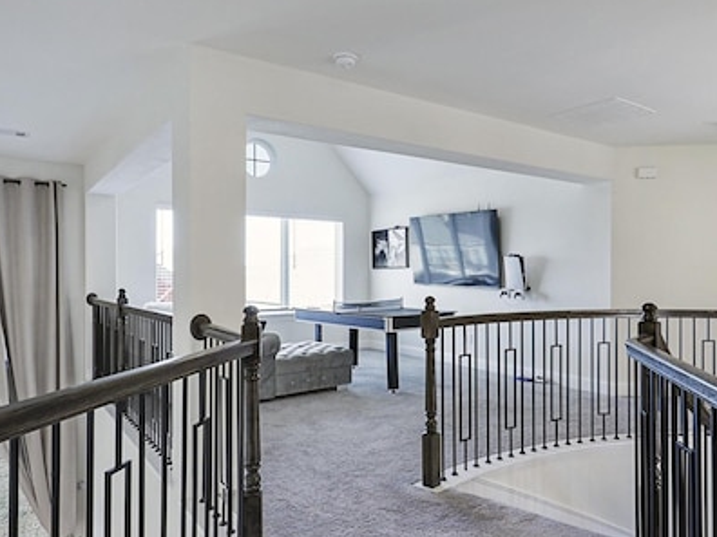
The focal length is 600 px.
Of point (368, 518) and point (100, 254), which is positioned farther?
point (100, 254)

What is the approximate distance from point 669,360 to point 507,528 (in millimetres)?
1363

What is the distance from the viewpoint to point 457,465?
3.49 metres

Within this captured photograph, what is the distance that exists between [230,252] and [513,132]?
2.43 m

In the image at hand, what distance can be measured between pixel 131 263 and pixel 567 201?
4561 millimetres

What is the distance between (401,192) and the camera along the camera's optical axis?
25.8 feet

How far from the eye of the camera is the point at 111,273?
6077 millimetres

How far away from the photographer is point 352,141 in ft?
12.4

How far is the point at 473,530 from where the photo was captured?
2.60 meters

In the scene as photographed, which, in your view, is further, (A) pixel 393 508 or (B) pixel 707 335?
(B) pixel 707 335

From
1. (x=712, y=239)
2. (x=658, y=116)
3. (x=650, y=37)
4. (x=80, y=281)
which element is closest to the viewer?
(x=650, y=37)

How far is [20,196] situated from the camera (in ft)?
18.4

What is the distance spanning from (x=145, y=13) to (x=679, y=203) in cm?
448

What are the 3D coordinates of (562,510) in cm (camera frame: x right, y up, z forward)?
(122, -145, 349)

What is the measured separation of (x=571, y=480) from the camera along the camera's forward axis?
374cm

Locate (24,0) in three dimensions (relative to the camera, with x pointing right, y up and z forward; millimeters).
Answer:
(-1342, 1088, 2568)

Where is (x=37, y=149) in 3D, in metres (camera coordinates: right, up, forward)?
(-2.73, 1.03, 5.43)

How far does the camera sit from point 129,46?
303 centimetres

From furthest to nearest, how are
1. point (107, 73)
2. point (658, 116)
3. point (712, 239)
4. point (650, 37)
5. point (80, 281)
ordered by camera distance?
point (80, 281) > point (712, 239) > point (658, 116) > point (107, 73) > point (650, 37)

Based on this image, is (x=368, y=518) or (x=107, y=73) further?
(x=107, y=73)

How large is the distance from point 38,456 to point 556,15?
5.38 meters

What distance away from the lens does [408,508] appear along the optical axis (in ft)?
9.42

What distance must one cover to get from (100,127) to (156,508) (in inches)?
110
